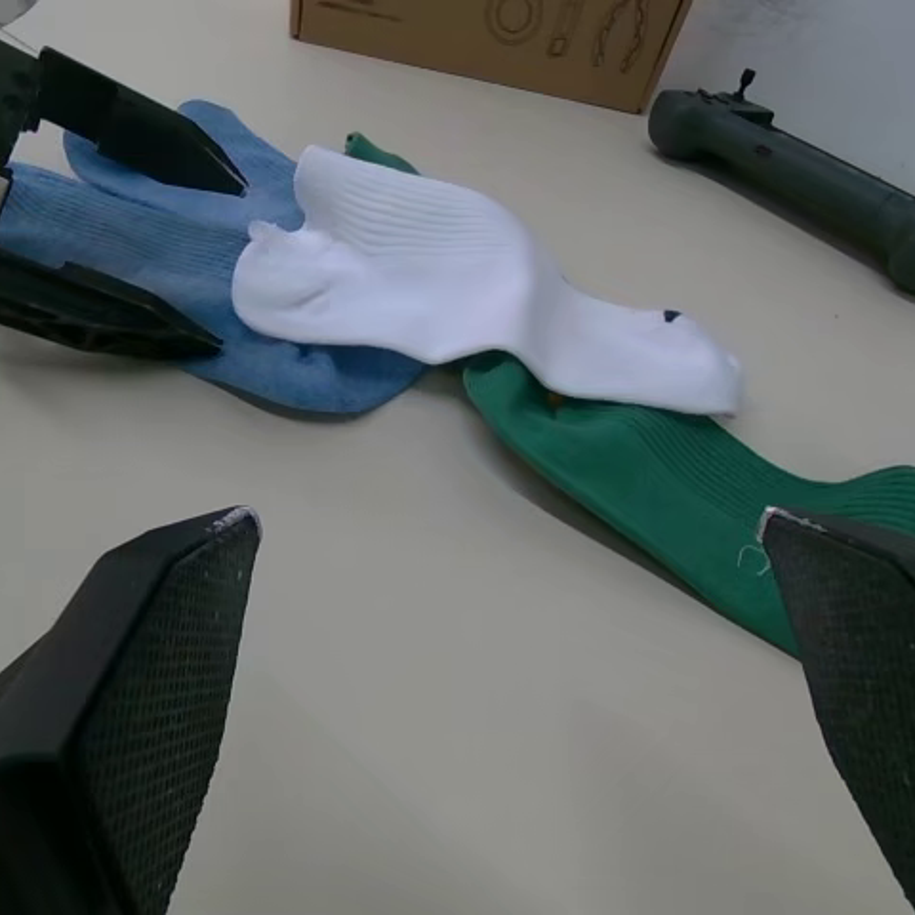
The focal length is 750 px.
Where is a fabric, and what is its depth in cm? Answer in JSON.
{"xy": [166, 239], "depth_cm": 27.8}
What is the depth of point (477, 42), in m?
0.507
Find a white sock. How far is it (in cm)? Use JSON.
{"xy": [410, 265], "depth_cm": 26.7}
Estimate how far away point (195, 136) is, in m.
0.271
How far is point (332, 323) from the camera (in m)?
0.251
